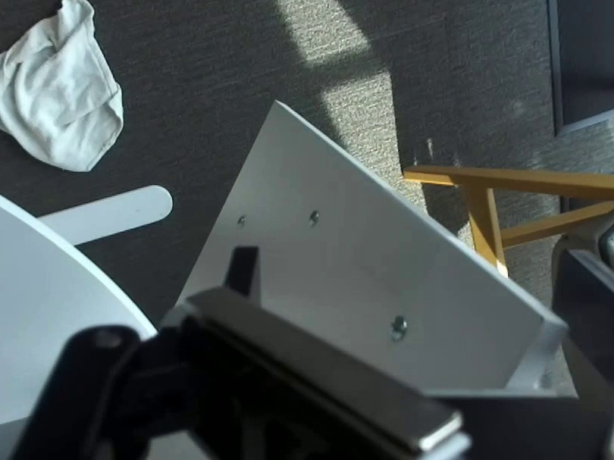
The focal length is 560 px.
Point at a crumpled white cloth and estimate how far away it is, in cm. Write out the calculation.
Pixel: (52, 97)
Edge pixels: (10, 46), (90, 169)
Span in pixels = √((90 − 10)² + (169 − 46)²) = 147 px
Physical span ≈ 29.1 cm
Distance = focal length × physical span ÷ span in pixels = 560 × 29.1 ÷ 147 = 110.9 cm
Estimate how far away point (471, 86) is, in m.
1.528
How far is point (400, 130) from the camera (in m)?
1.510
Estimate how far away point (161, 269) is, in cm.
142.6
